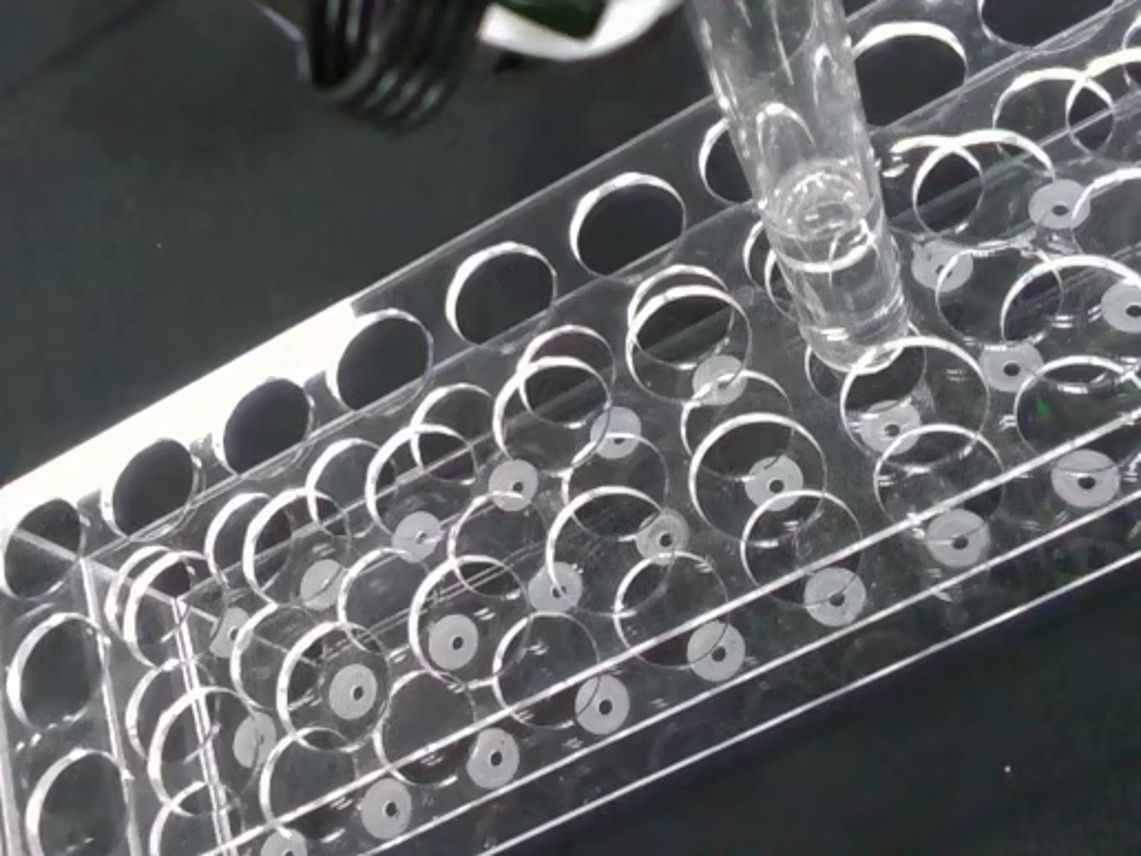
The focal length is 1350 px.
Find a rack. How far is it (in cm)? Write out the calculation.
Position in the image: (456, 613)
Edge pixels: (488, 223), (767, 726)
Apparent size = sqrt((767 - 488)^2 + (726 - 223)^2) = 575 px
Actual size ≈ 10.2 cm
Depth = focal length * actual size / apparent size = 1350 * 10.2 / 575 = 23.9 cm
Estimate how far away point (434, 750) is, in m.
0.253
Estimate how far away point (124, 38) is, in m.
0.398
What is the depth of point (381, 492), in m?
0.272
